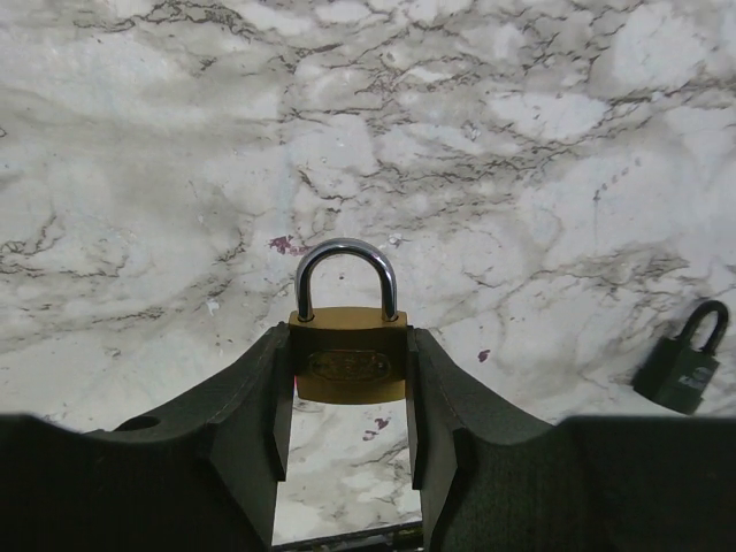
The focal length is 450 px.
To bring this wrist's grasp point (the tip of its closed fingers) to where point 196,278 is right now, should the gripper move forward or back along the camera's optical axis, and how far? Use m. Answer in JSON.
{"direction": "forward", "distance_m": 0.071}

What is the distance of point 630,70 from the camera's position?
25.4cm

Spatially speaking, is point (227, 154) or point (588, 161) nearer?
point (227, 154)

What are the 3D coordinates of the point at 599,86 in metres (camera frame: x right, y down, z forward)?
(0.128, -0.110, 0.251)

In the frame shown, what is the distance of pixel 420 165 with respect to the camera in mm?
235

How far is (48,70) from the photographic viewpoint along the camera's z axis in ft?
0.572

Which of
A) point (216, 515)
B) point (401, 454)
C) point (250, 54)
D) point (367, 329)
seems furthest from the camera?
point (401, 454)

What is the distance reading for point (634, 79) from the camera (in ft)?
0.842

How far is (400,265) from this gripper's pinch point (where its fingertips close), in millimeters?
110

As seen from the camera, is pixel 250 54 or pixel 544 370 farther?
pixel 544 370

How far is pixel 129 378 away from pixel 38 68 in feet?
0.471

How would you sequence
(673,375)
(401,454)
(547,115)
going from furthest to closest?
(673,375) → (401,454) → (547,115)

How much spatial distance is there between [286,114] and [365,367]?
12.9 cm

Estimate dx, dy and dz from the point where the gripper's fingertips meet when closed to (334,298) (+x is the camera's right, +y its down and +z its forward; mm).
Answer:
(-14, -10, 98)

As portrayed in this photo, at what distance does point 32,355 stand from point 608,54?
0.334 metres

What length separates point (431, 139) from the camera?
0.232m

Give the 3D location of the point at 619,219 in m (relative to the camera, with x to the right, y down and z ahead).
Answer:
(0.160, -0.040, 0.290)

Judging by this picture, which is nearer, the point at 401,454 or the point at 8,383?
the point at 8,383

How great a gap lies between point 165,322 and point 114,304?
0.079 ft

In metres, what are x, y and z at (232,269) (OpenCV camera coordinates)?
(-0.069, -0.006, 0.225)

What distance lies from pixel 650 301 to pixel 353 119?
257 mm

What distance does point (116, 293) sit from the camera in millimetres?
212

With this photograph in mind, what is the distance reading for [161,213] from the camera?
8.08 inches

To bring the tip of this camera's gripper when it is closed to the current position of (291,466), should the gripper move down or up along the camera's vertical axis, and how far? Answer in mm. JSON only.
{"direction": "down", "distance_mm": 97}

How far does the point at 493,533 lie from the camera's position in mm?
53

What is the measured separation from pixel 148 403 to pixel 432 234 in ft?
0.582

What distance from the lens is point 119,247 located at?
0.205m
